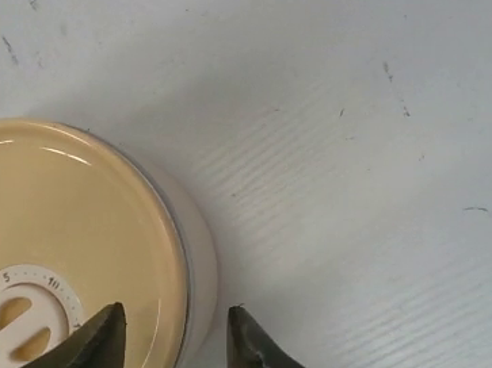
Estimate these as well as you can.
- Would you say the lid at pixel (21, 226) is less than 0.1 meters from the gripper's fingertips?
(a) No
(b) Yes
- (b)
